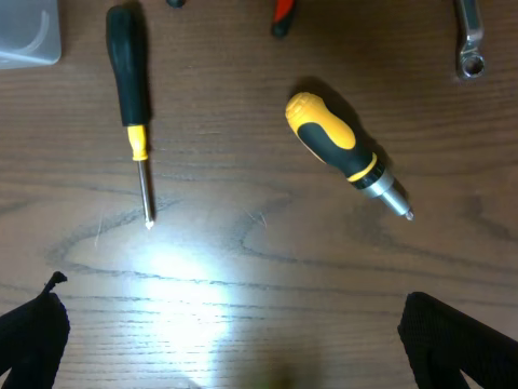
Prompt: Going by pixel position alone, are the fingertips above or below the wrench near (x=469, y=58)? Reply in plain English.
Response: In the frame, the fingertips are below the wrench near (x=469, y=58).

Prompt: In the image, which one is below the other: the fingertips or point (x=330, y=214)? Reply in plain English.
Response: In the image, the fingertips are below point (x=330, y=214).

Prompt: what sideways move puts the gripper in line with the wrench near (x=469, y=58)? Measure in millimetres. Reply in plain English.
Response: The lateral shift required before the jaws line up with the wrench near (x=469, y=58) is 154 mm to the right.

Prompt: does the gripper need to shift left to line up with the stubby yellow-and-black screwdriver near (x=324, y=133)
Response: no

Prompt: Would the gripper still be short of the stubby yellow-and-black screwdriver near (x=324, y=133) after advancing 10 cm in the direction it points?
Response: yes

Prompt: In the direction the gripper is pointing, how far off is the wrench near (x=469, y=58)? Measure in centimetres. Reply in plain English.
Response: Only counting the approach direction, the wrench near (x=469, y=58) is forward of the fingertip plane by 17.1 cm.

